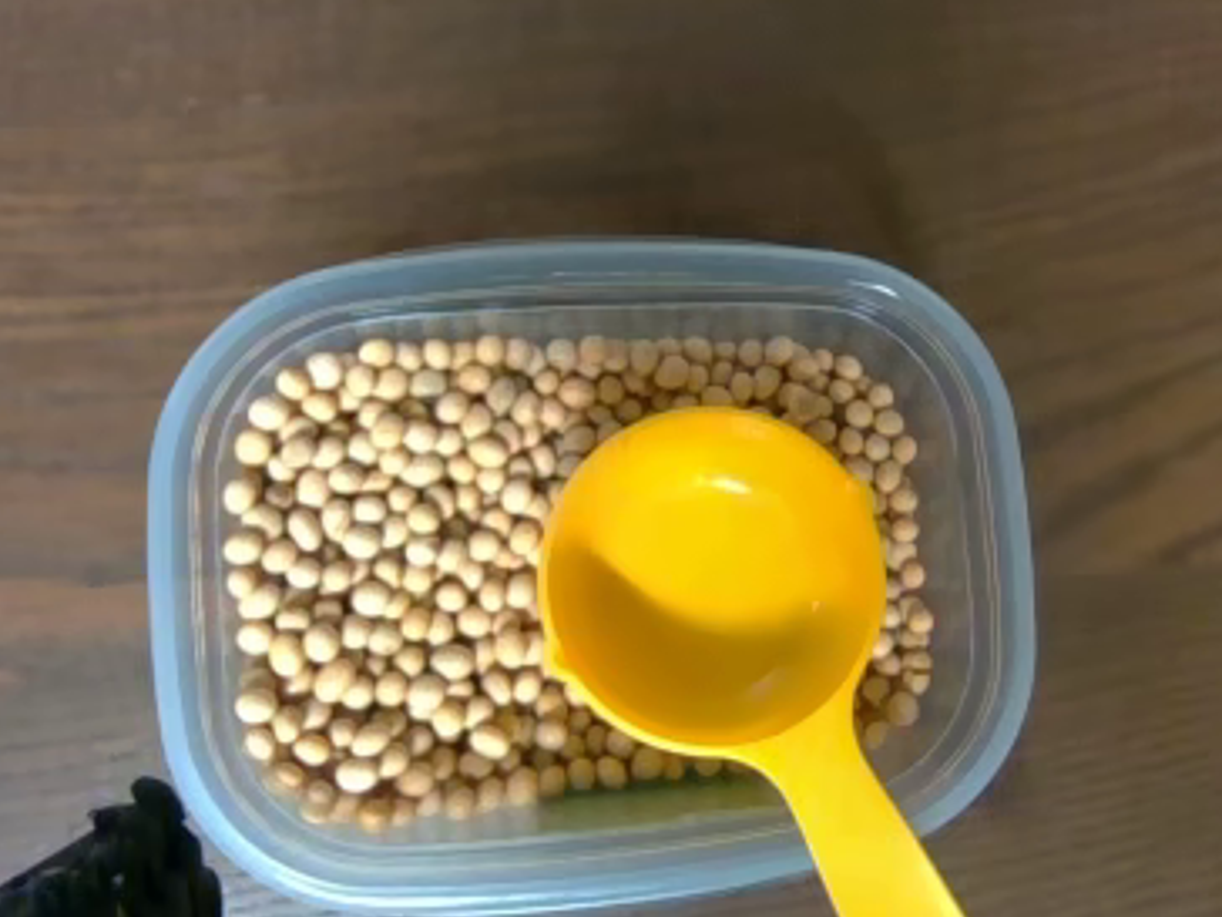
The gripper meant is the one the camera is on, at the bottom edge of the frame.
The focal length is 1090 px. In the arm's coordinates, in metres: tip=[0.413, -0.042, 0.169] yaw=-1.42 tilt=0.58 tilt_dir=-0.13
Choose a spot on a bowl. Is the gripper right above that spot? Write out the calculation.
Bowl: pixel (652, 844)
Spot straight below the gripper: (612, 739)
Gap right in the picture ~ 0.008 m
Gap up in the picture ~ -0.020 m
Picture right, in the arm's axes = (cos(yaw), sin(yaw)) = (cos(-1.42), sin(-1.42)) = (0.150, -0.989)
Picture up, in the arm's axes = (-sin(yaw), cos(yaw)) = (0.989, 0.150)
Move = gap right * picture right + gap up * picture up = 0.008 * (0.150, -0.989) + (-0.020) * (0.989, 0.150) = (-0.019, -0.011) m
New position = tip + move = (0.413, -0.042) + (-0.019, -0.011) = (0.394, -0.053) m
Length of the move = sqrt((-0.019)**2 + (-0.011)**2) = 0.022 m
Lined up (within 0.02 m)? 0.022 >= 0.02, so no
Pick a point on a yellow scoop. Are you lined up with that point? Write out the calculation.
Yellow scoop: pixel (713, 596)
Spot straight below the gripper: (612, 739)
Gap right in the picture ~ 0.019 m
Gap up in the picture ~ 0.025 m
Picture right, in the arm's axes = (cos(yaw), sin(yaw)) = (cos(-1.42), sin(-1.42)) = (0.150, -0.989)
Picture up, in the arm's axes = (-sin(yaw), cos(yaw)) = (0.989, 0.150)
Move = gap right * picture right + gap up * picture up = 0.019 * (0.150, -0.989) + 0.025 * (0.989, 0.150) = (0.028, -0.015) m
New position = tip + move = (0.413, -0.042) + (0.028, -0.015) = (0.441, -0.057) m
Length of the move = sqrt(0.028**2 + (-0.015)**2) = 0.032 m
Lined up (within 0.02 m)? 0.032 >= 0.02, so no
